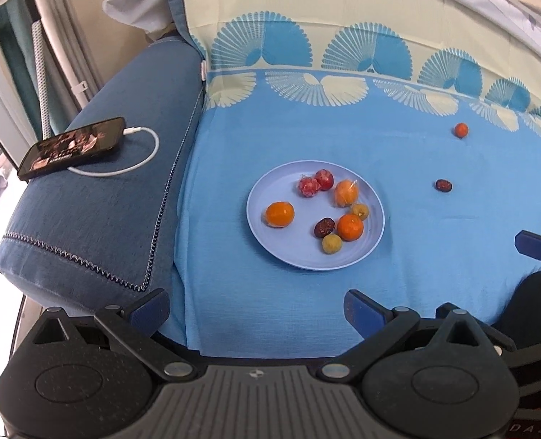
Which one is closer to the lens, the blue sheet located at [266, 138] or the denim-blue armrest located at [97, 217], in this image?

The denim-blue armrest.

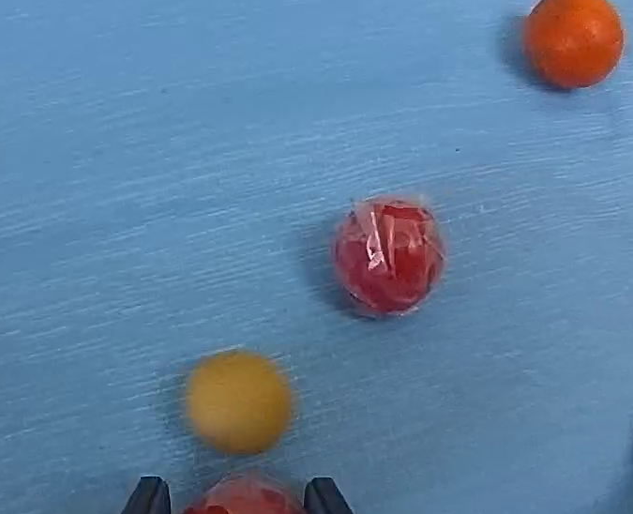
Which one is closer to the lens, the yellow round fruit located at [240, 400] or pixel [263, 170], in this image?

The yellow round fruit located at [240, 400].

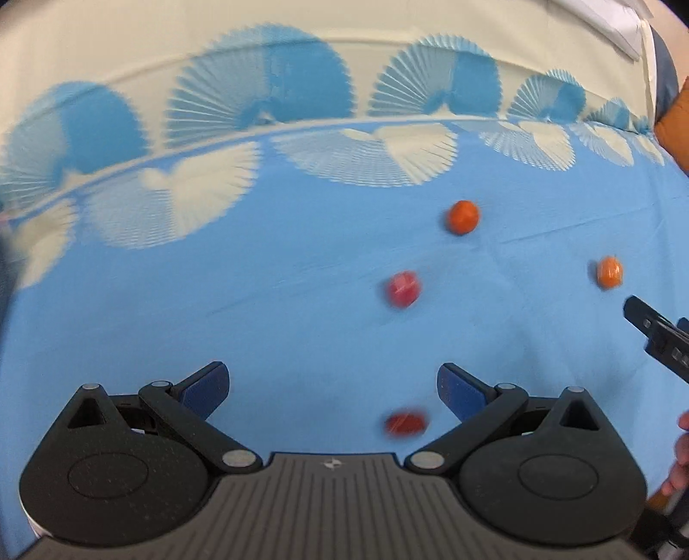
Which one is closer to the lens, the red fruit located at [407, 423] or the orange fruit located at [609, 272], in this image?

The red fruit.

